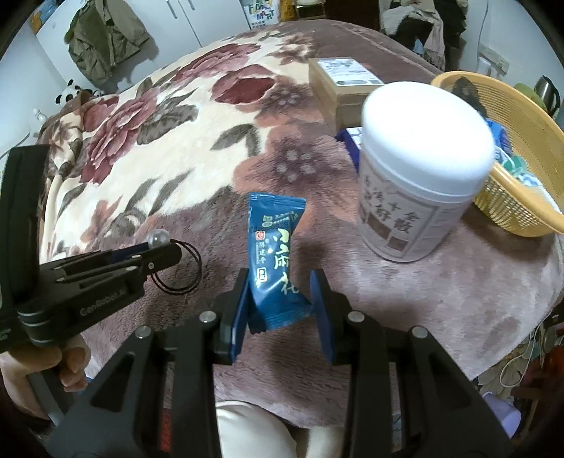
Q1. Work out how far the blue snack packet located at (275, 261) is from the camera's viewpoint. Measure in cm.
A1. 10.9

Q2. Work out how far the spot at (120, 260) is from the camera's viewpoint. Measure in cm.
A2. 14.5

Q3. Work out how far the spot at (277, 206) is from the camera's viewpoint. Measure in cm.
A3. 13.2

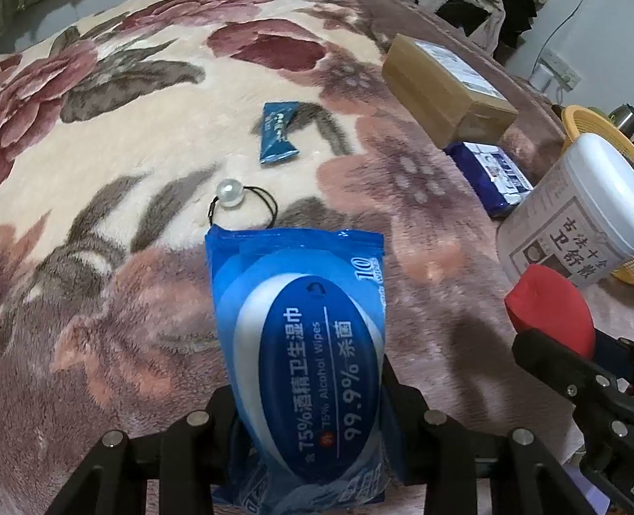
Q4. Work out how far the small blue sachet located at (278, 131) is from the camera's viewpoint. Measure in cm.
A4. 26.0

Q5. Work out how far the cardboard box located at (449, 87) is from the camera's viewpoint. Measure in cm.
A5. 26.9

Q6. Work out how far the dark blue pack located at (491, 175) is from the camera's viewpoint. Measure in cm.
A6. 26.8

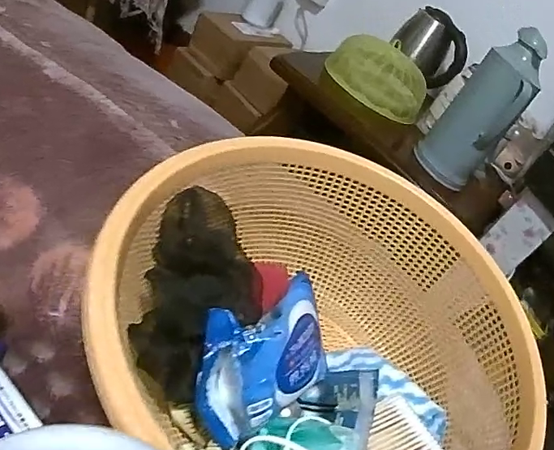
Q7. Work out how far the spot at (251, 398) is from the camera's viewpoint. Measure in cm.
A7. 24.0

Q8. Work out how far the orange basket located at (504, 354) is from the camera's viewpoint. Measure in cm.
A8. 30.8

Q9. Work out how far the spot at (66, 231) is from the camera's viewpoint. Measure in cm.
A9. 34.3

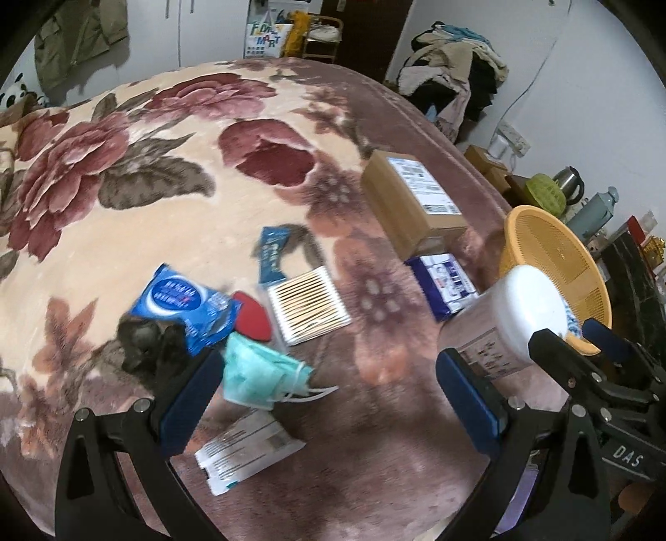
Q10. Work out how far the teal mask located at (260, 375) is from the camera's viewpoint. Measure in cm.
A10. 21.6

Q11. Work out how far the spot at (392, 402) is from the camera's viewpoint. Measure in cm.
A11. 24.8

Q12. Work out how far the spot at (356, 324) is from the camera's viewpoint. Measure in cm.
A12. 28.8

